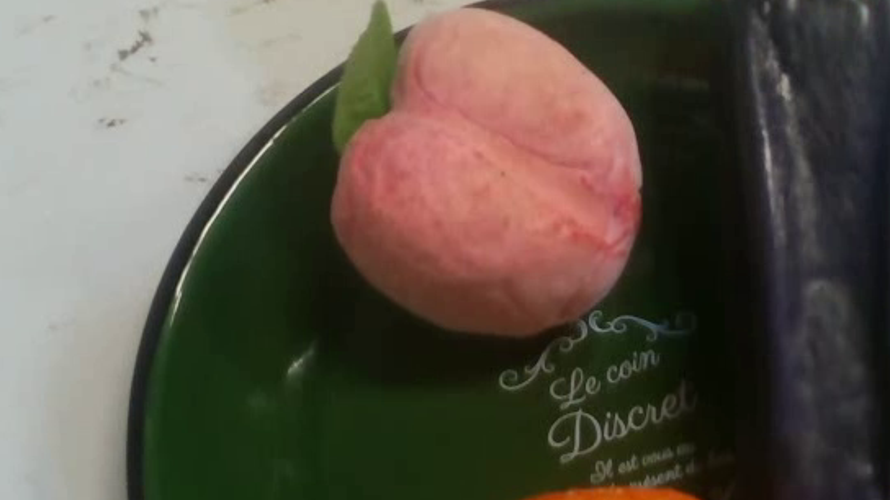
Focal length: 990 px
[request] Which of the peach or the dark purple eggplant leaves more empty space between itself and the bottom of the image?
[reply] The dark purple eggplant.
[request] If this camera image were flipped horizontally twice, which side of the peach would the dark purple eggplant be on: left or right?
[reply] Right.
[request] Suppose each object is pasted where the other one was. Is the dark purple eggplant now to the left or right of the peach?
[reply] Left.
